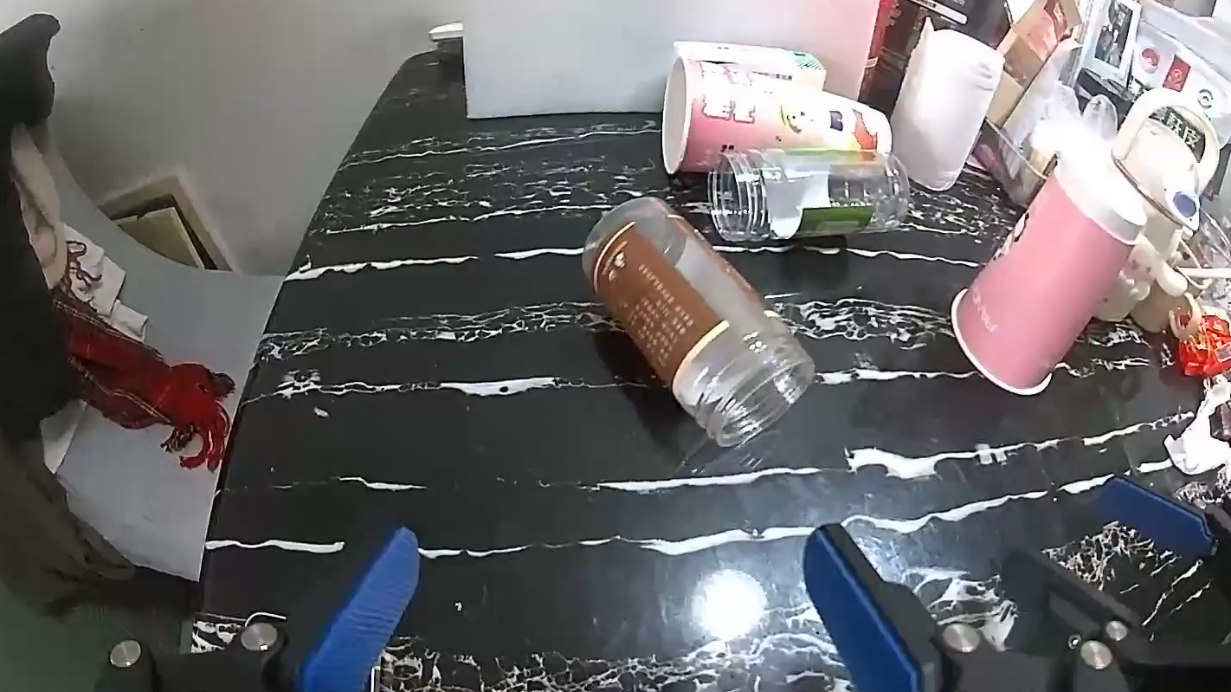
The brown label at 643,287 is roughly 4 cm across.
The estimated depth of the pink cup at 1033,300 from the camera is 23 cm.
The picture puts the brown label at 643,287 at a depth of 23 cm.
